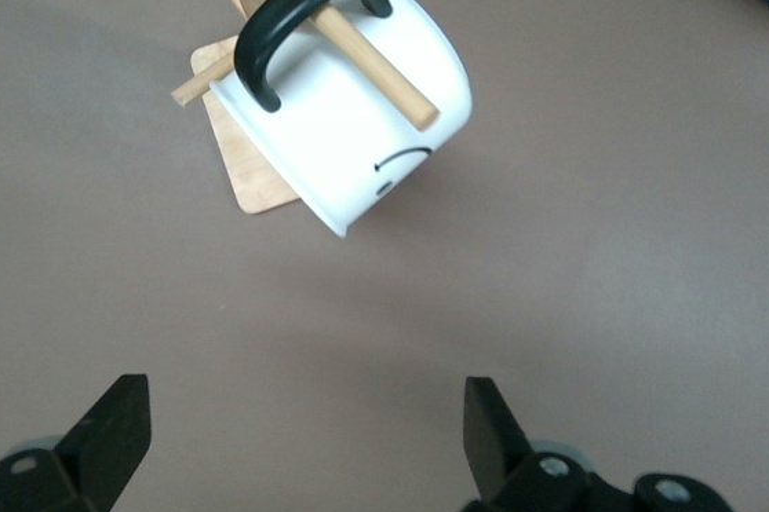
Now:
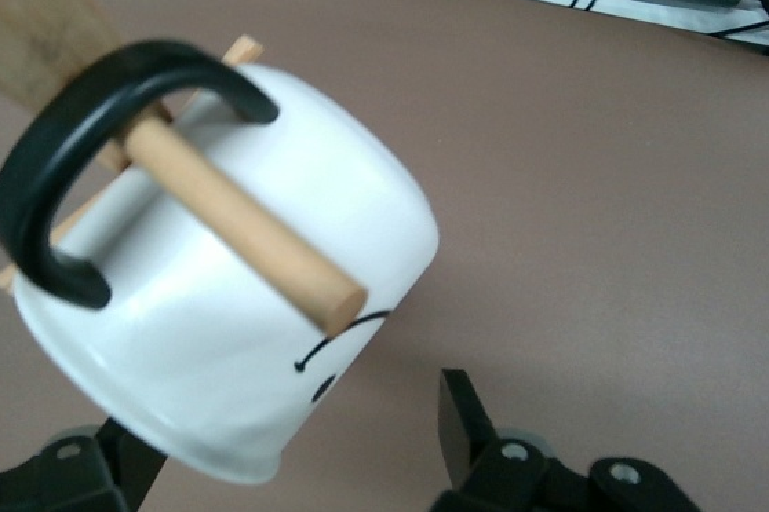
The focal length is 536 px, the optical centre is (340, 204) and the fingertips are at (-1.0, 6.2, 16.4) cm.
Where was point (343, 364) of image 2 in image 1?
[397, 175]
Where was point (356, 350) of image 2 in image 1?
[406, 170]
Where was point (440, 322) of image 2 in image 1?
[448, 199]
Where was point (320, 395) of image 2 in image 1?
[381, 192]
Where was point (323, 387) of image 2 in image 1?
[384, 187]
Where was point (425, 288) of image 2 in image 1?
[443, 170]
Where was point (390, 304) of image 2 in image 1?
[430, 146]
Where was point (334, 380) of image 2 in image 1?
[390, 186]
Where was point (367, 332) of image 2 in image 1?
[415, 159]
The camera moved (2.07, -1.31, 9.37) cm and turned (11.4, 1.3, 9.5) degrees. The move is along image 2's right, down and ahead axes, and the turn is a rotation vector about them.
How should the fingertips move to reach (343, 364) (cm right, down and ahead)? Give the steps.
In image 1: (397, 175)
Lens distortion: small
Corrected for the turn = (397, 175) rotated by (-11.4, -1.3, -9.5) degrees = (388, 274)
Disparity in y = 274 − 364 = -90 px
Pixels from centre = 274 − 204 = 70 px
Depth = (focal length × move down − pixels from centre × move ahead) / disparity = (536 × (-1.31) − 70 × 9.37) / (-90) = (-702.16 − 655.9) / (-90) = -1358.06 / (-90) = 15.1 cm
Right of the camera = (x − centre x) × depth / focal length = (343 − 340) × 15.1 / 536 = 0.1 cm
Down from the camera = (y − centre y) × depth / focal length = (364 − 204) × 15.1 / 536 = 4.5 cm
Offset = (right, down, depth) − fingertips = (0.1, 4.5, 15.1) − (-1.0, 6.2, 16.4) = (1.1, -1.7, -1.3) cm
Between the fingers? maybe
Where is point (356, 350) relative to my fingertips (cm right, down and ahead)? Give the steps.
In image 1: (406, 170)
Lens distortion: small
Corrected for the turn = (406, 170) rotated by (-11.4, -1.3, -9.5) degrees = (396, 267)
Disparity in y = 267 − 350 = -83 px
Pixels from centre = 267 − 204 = 63 px
Depth = (focal length × move down − pixels from centre × move ahead) / disparity = (536 × (-1.31) − 63 × 9.37) / (-83) = (-702.16 − 590.31) / (-83) = -1292.47 / (-83) = 15.6 cm
Right of the camera = (x − centre x) × depth / focal length = (356 − 340) × 15.6 / 536 = 0.5 cm
Down from the camera = (y − centre y) × depth / focal length = (350 − 204) × 15.6 / 536 = 4.2 cm
Offset = (right, down, depth) − fingertips = (0.5, 4.2, 15.6) − (-1.0, 6.2, 16.4) = (1.5, -2.0, -0.8) cm
Between the fingers? no
